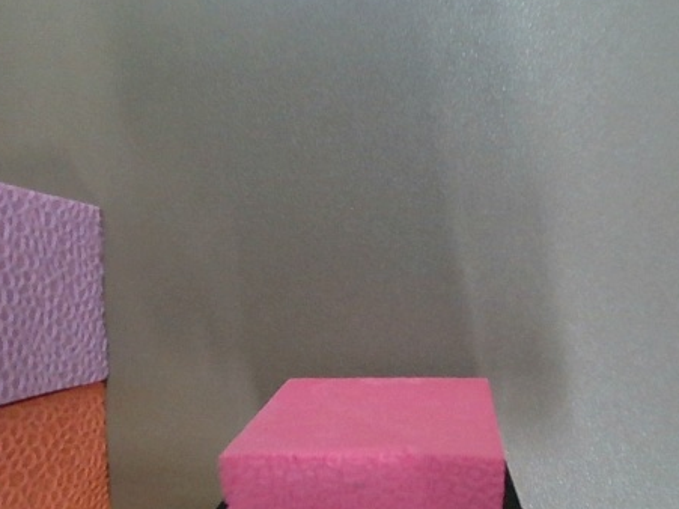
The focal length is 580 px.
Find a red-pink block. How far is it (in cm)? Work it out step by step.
Location: (363, 484)
Opposite edges: (228, 504), (500, 504)
Span in pixels = 500 - 228 = 272 px
Real span: about 5.6 cm
Distance = focal length * real span / span in pixels = 580 * 5.6 / 272 = 11.9 cm
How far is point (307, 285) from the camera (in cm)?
19.3
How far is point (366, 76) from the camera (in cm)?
19.3
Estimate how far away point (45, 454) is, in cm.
16.9
